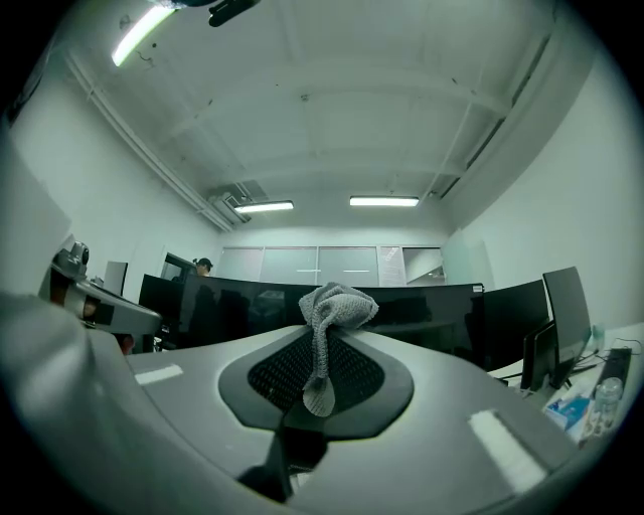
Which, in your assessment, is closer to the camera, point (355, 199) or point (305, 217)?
point (355, 199)

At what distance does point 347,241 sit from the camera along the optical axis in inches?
117.54

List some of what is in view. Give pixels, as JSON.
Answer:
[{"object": "grey cloth", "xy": [339, 305]}]

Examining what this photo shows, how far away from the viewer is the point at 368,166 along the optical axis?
7.722 ft

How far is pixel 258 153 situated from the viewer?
7.649ft

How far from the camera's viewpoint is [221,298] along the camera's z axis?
0.824ft

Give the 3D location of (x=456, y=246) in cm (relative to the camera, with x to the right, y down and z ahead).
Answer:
(235.7, -7.5, 214.7)

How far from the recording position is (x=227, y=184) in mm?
2919

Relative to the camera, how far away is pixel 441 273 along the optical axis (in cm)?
253.3

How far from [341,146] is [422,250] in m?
2.490

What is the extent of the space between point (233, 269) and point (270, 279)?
956mm

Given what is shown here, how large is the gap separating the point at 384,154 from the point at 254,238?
3.196m

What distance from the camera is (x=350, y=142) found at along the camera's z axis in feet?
7.039

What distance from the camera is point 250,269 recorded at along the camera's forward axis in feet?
9.921

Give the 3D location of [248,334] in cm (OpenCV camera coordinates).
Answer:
(-12.9, 14.5, 22.9)

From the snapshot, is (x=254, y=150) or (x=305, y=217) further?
(x=305, y=217)

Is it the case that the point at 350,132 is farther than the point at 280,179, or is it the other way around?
the point at 280,179

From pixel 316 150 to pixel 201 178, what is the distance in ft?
8.379
